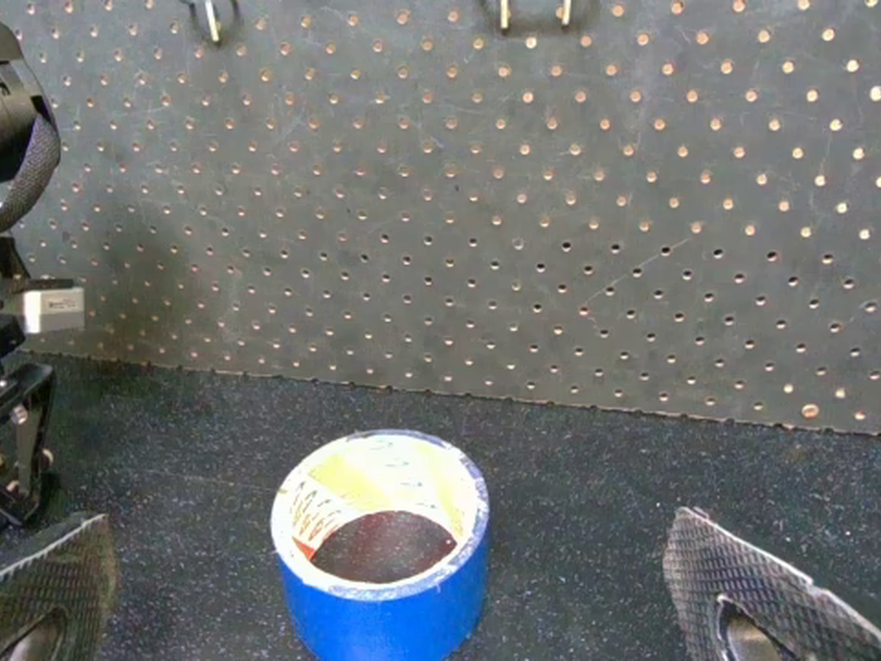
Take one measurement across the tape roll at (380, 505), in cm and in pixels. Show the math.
True size ~ 8.2 cm
Edge pixels: (276, 546), (487, 543)
Size in the image = sqrt((487 - 276)**2 + (546 - 543)**2) = 211 px
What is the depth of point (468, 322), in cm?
36.5
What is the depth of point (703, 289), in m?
0.322
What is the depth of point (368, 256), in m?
0.361
